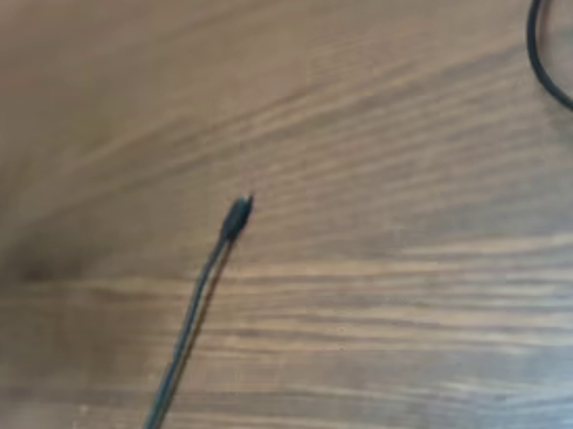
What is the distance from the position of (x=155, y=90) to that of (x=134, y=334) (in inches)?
7.65

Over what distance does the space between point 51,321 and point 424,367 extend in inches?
10.69

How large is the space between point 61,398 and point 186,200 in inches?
5.83

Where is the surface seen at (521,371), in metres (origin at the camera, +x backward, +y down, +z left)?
(-0.295, 0.069, -0.104)

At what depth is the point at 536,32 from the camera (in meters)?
0.364

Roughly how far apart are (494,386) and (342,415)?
0.075 m

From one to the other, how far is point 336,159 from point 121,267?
0.164m

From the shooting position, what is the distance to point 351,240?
1.213 feet

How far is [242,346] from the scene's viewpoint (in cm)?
37.7

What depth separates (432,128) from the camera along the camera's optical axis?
37.3 cm

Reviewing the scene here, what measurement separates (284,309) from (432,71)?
160mm

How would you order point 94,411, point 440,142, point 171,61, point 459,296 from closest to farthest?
point 459,296, point 440,142, point 94,411, point 171,61

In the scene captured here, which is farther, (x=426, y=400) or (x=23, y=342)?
(x=23, y=342)

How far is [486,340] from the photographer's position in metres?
0.309

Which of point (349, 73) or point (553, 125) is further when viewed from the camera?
point (349, 73)

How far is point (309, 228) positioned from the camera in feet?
1.272

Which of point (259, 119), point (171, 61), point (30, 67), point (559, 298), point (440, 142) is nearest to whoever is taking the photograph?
point (559, 298)

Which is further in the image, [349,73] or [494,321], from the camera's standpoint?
[349,73]

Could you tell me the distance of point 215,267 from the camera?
0.411 m

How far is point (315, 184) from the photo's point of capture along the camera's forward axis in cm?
39.8

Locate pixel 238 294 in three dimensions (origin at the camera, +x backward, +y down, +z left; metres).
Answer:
(-0.394, 0.046, 0.027)

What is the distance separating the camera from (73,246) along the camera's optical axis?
49.0cm

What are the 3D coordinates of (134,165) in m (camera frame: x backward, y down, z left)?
(-0.493, -0.036, 0.110)
